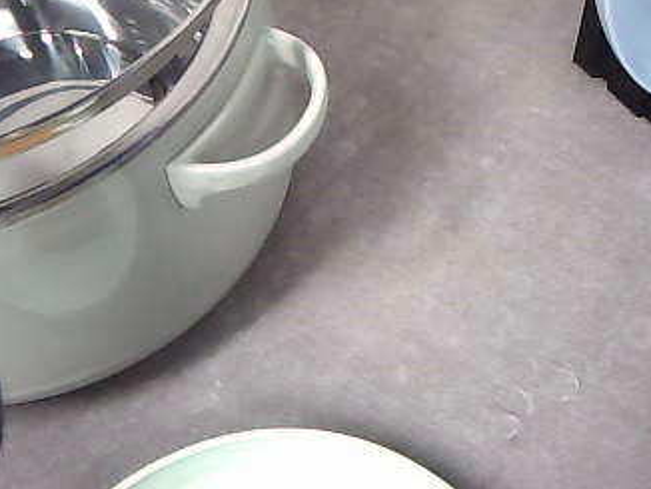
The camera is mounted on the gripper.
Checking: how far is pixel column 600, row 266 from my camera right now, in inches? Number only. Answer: 16.1
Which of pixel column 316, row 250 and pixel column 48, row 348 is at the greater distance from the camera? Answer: pixel column 316, row 250
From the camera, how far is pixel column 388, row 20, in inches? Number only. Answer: 19.6
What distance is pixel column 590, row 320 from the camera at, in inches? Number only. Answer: 15.6
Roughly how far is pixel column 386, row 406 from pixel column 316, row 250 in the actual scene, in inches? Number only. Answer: 3.3
